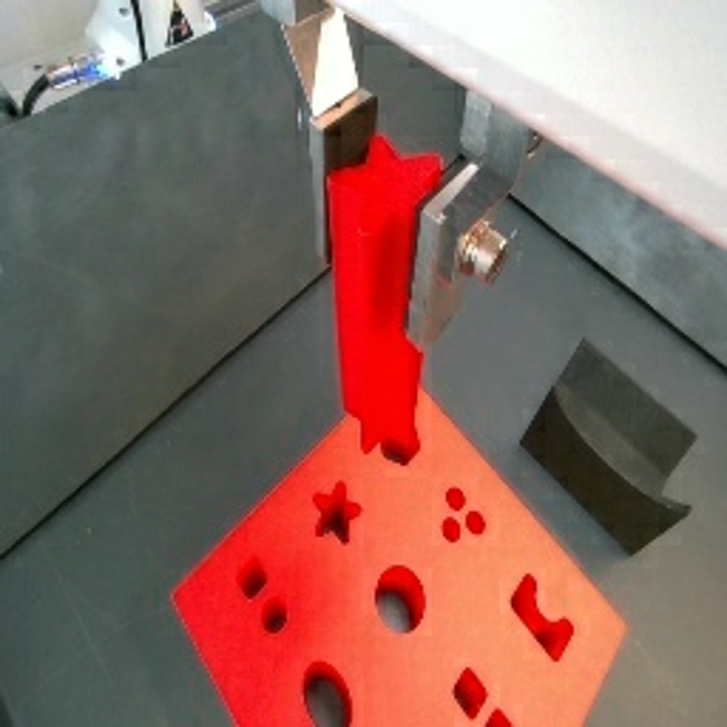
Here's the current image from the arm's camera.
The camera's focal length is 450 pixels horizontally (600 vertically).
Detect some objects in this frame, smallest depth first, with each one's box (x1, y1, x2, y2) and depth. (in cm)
1. red board with holes: [173, 392, 625, 727], 31.4 cm
2. black curved block: [523, 341, 696, 554], 44.0 cm

